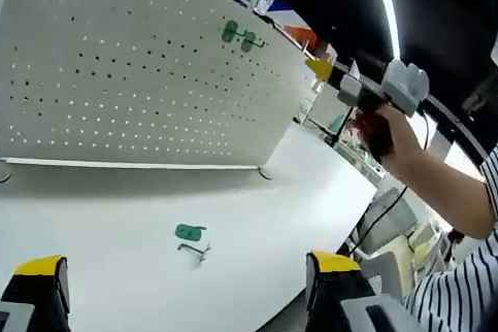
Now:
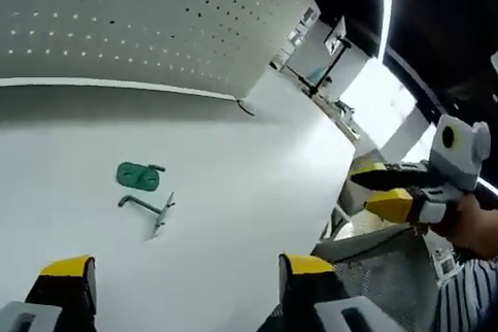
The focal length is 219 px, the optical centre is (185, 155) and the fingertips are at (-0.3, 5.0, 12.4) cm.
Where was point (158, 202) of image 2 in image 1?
[202, 247]
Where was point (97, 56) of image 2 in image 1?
[142, 148]
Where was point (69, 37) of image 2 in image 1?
[122, 136]
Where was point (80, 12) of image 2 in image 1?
[129, 120]
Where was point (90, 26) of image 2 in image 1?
[137, 128]
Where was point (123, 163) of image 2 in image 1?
[179, 224]
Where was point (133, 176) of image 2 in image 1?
[185, 232]
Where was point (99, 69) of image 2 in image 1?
[145, 157]
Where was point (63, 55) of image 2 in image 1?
[118, 148]
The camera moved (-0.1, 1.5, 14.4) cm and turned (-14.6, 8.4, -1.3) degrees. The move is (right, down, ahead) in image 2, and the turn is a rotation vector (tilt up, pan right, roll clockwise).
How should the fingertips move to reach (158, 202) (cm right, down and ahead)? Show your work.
Match in image 1: (202, 247)
Lens distortion: too large to triangulate
Depth by eye: about 21.6 cm
Right of the camera: about -2.7 cm
Down from the camera: about 4.8 cm
From the fingertips = (right, down, depth) - fingertips = (-2.7, 4.8, 21.6) - (-0.3, 5.0, 12.4) = (-2.4, -0.2, 9.2) cm
Is that point where the fingertips would close? no
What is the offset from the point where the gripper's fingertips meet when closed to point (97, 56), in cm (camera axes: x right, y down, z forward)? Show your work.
Match in image 1: (142, 148)
Lens distortion: too large to triangulate
Depth by eye: about 26.6 cm
Right of the camera: about -12.3 cm
Down from the camera: about -13.8 cm
From the fingertips = (right, down, depth) - fingertips = (-12.3, -13.8, 26.6) - (-0.3, 5.0, 12.4) = (-12.0, -18.8, 14.2) cm
Is that point where the fingertips would close? no
